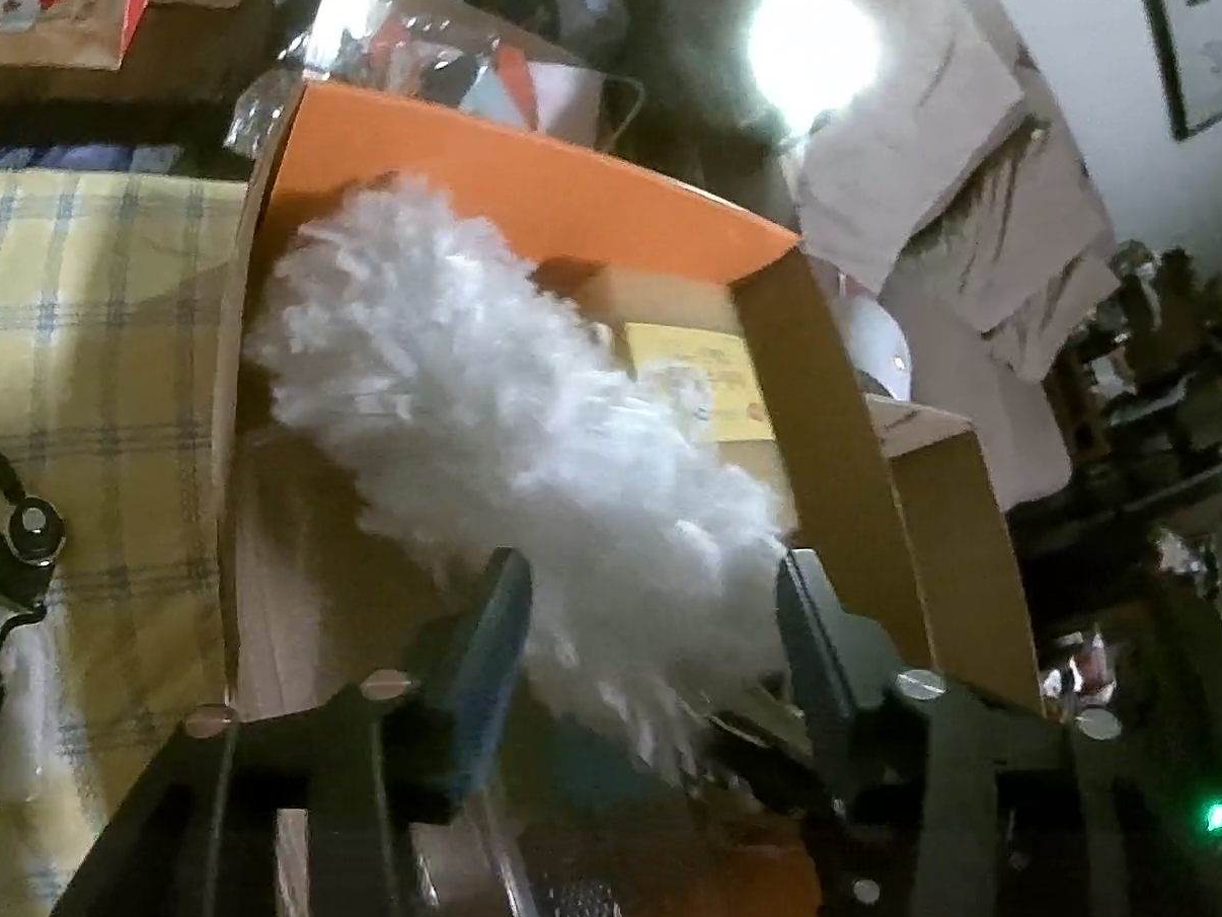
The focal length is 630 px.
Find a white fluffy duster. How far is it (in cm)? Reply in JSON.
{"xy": [497, 402], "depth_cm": 14.4}
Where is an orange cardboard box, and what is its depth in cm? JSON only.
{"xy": [497, 155], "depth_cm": 19.4}
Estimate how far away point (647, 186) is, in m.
0.232
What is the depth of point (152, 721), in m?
0.129
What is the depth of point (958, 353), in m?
1.327
